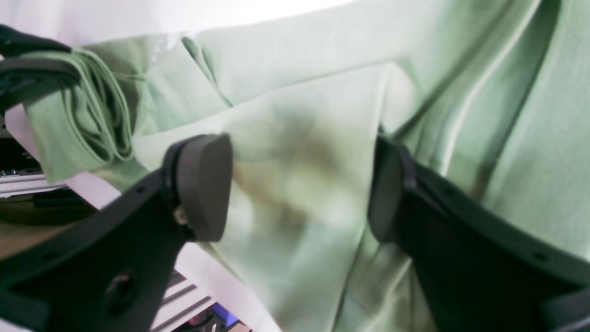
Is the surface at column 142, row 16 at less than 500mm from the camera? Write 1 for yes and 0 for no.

1

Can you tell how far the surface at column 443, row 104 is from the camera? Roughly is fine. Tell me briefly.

96mm.

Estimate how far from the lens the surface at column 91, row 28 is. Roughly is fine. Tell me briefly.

298mm.

